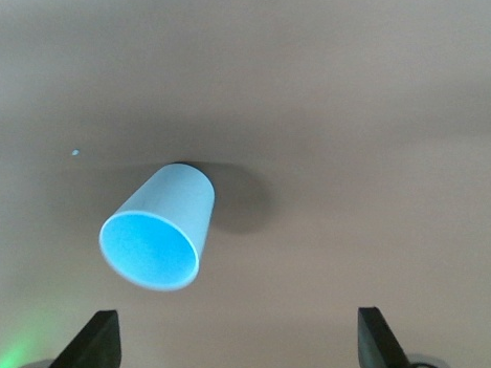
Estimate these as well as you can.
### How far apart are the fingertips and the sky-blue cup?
17.0 centimeters

